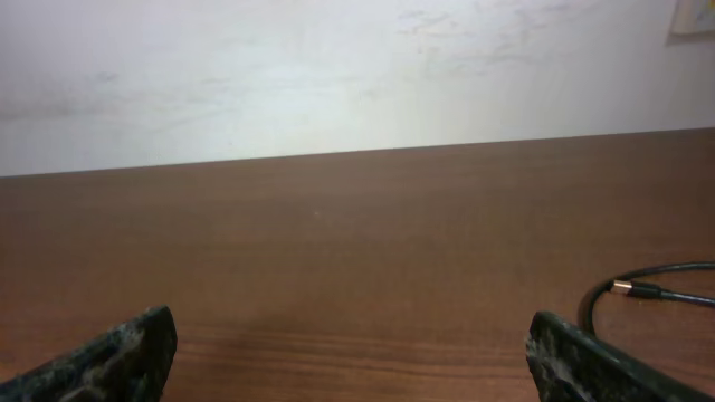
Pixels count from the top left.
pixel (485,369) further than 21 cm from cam Yes.
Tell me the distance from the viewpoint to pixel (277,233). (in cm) It's 44.7 cm away.
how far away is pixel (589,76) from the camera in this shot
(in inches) Approximately 20.8 in.
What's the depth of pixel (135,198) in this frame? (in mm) About 590 mm.
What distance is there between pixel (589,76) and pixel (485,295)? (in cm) They're about 40.7 cm apart.
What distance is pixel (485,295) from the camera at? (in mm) Depth: 320 mm.
